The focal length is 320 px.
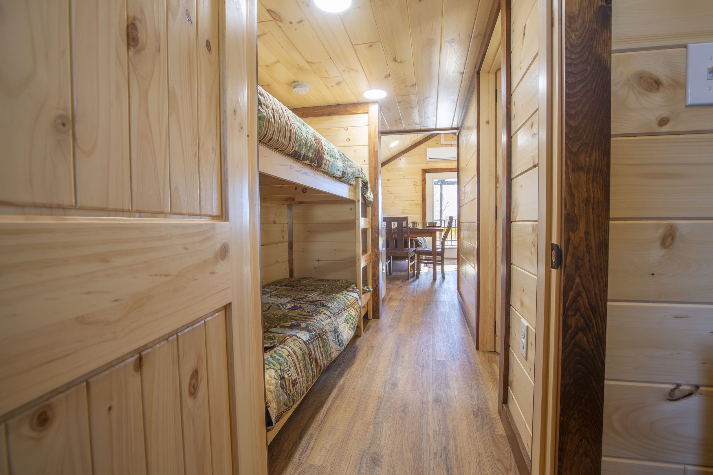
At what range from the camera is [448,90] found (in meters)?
2.60

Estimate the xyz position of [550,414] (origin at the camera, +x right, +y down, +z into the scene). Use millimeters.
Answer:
(498, 454, 808)

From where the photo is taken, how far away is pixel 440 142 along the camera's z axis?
21.1ft

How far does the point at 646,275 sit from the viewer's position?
2.44ft

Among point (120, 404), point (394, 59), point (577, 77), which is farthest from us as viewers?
point (394, 59)

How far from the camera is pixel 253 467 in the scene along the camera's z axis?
0.78 m

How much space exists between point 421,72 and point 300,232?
171 centimetres

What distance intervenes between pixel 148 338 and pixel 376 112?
2771mm

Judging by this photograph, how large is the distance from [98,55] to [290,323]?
1.38 metres

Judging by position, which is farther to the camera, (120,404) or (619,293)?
(619,293)

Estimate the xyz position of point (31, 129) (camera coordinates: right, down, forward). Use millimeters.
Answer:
(-339, -113, 331)

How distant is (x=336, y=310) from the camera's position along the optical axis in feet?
6.35

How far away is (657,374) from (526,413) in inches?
18.6

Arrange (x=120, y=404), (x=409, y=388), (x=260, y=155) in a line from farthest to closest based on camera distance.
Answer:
(x=409, y=388) > (x=260, y=155) > (x=120, y=404)

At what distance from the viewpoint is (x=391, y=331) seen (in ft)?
8.61

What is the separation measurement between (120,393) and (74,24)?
47 centimetres

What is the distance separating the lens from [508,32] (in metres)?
1.32

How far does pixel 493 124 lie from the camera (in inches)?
84.9

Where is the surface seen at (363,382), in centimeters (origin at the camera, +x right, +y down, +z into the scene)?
(4, 82, 179)

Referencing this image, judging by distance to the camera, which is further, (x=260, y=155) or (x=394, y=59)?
(x=394, y=59)

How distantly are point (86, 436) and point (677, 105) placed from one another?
49.0 inches

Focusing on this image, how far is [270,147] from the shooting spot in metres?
1.23

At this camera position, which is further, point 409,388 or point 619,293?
point 409,388
